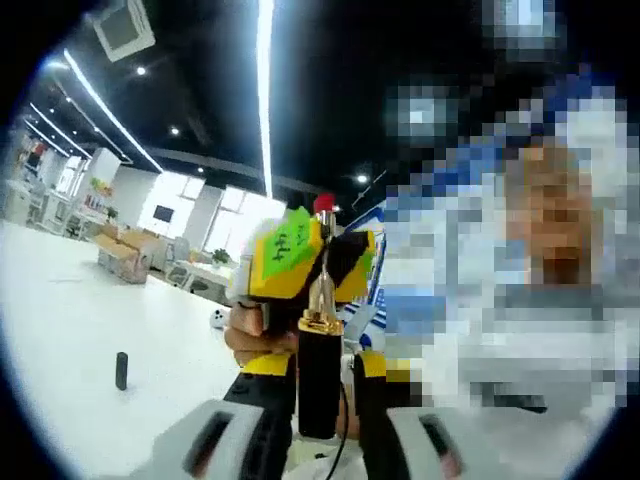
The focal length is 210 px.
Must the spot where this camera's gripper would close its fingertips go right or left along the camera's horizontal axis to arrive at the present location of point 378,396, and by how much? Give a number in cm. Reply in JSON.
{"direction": "right", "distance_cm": 2.3}

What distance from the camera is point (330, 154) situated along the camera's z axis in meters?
3.08

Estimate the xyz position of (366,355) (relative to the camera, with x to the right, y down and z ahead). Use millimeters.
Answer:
(21, 52, 95)

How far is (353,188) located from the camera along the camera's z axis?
3.88 m

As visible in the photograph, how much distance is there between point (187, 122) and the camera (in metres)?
2.58

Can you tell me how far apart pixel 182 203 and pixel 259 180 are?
2.16 m

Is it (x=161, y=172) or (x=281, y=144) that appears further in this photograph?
(x=161, y=172)

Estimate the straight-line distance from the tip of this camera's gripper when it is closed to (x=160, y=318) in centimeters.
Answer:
54.1

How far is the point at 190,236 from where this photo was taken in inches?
171.25

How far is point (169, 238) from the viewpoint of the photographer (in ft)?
13.61

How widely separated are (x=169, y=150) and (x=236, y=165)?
1.85 meters

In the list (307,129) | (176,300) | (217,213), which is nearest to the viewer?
(176,300)

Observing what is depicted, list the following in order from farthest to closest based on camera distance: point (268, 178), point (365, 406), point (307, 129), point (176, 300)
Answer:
point (268, 178)
point (307, 129)
point (176, 300)
point (365, 406)

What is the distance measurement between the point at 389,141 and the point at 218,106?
8.319 feet

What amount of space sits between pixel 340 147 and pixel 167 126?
10.984 feet

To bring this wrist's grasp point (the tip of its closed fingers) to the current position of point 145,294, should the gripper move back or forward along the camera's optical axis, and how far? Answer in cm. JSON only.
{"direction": "forward", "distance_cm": 39.2}

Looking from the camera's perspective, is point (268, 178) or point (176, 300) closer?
point (176, 300)

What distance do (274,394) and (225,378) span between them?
34.4cm

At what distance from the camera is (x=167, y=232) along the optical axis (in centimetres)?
413.1

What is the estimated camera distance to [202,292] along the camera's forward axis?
2280 mm

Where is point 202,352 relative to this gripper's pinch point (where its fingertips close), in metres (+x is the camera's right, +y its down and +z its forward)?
(-0.265, 0.170, 0.244)

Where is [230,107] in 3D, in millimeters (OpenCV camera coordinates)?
(-1362, -2098, 2306)

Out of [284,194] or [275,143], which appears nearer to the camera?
[275,143]

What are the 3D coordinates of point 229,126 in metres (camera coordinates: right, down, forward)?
(-1.544, -2.044, 2.738)

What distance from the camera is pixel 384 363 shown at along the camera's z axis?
88 millimetres

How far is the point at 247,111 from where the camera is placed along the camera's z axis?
2.39 meters

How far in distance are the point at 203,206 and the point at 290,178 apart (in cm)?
240.1
